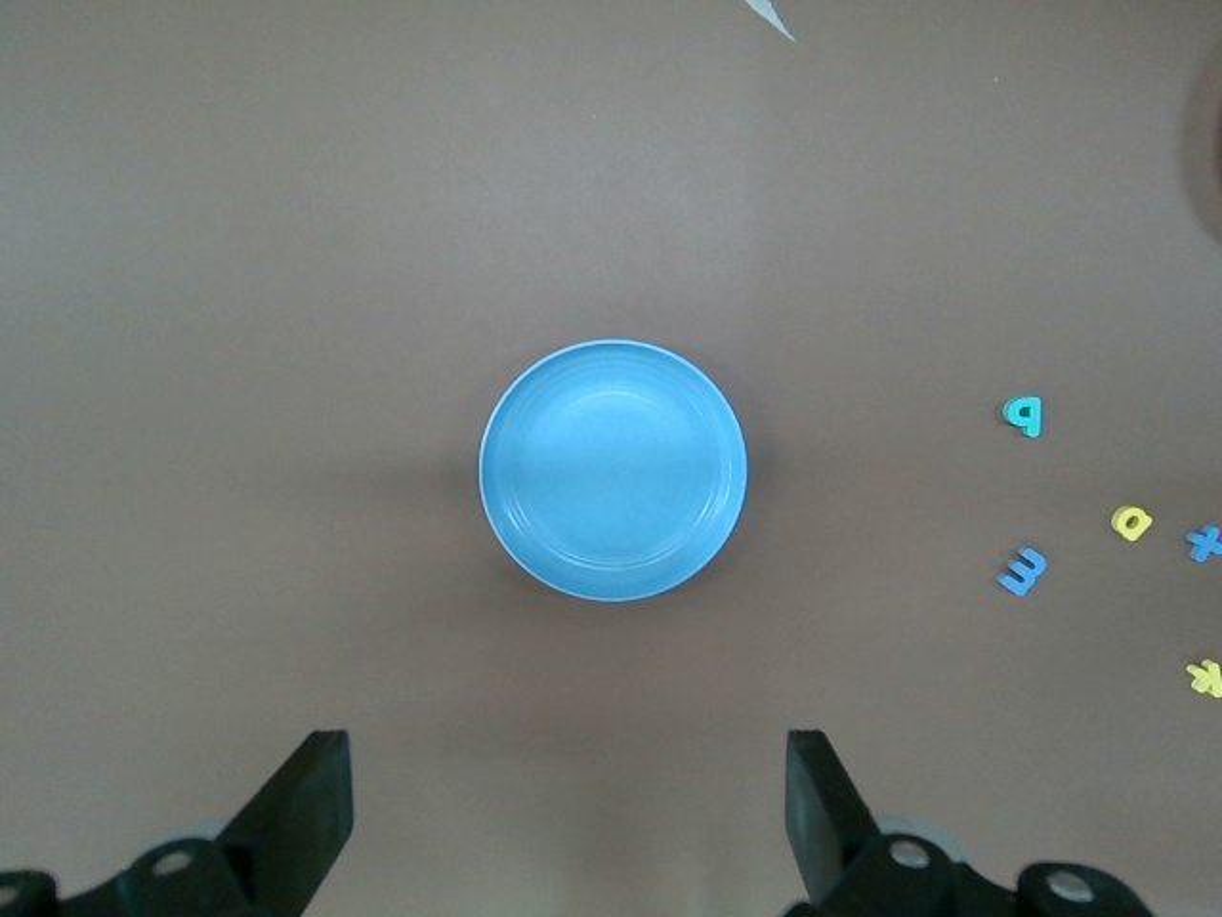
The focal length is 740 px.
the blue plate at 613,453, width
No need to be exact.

I'd say 20 centimetres.

